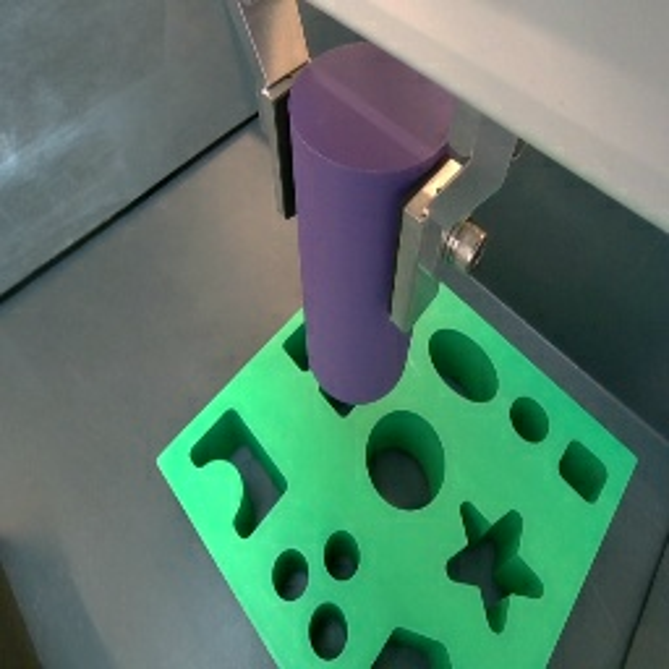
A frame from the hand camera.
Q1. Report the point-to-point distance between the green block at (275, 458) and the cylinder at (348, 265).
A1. 0.168 metres

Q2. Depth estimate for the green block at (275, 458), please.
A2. 0.272 metres

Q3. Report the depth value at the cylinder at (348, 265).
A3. 0.129 metres

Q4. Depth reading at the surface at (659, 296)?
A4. 0.282 metres

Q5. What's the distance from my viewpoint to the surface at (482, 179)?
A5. 0.103 metres

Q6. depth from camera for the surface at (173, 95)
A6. 0.466 metres

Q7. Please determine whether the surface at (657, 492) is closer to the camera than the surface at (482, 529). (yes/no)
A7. no

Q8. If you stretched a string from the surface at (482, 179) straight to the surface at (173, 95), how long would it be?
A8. 0.458 metres

